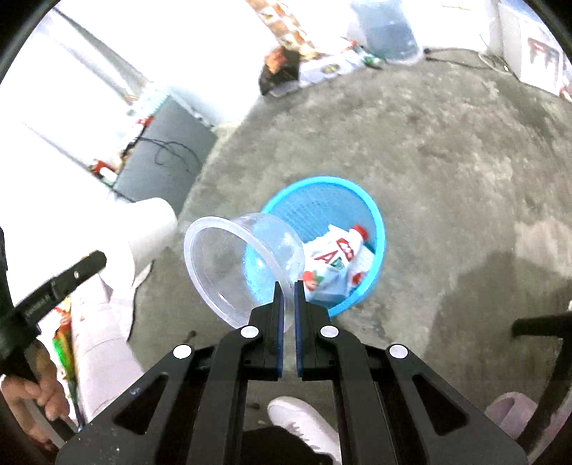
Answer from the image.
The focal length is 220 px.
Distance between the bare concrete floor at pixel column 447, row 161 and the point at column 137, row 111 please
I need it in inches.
53.2 inches
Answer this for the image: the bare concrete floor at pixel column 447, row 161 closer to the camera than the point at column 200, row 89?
yep
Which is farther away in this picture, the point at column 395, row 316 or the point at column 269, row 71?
the point at column 269, row 71
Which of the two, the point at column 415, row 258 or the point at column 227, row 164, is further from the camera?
the point at column 227, row 164
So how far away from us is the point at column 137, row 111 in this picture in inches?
31.1 inches
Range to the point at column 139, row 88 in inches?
33.0 inches
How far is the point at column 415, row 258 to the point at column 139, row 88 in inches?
61.3 inches
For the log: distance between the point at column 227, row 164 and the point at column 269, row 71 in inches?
20.2 inches
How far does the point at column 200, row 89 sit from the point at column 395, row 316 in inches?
50.8 inches
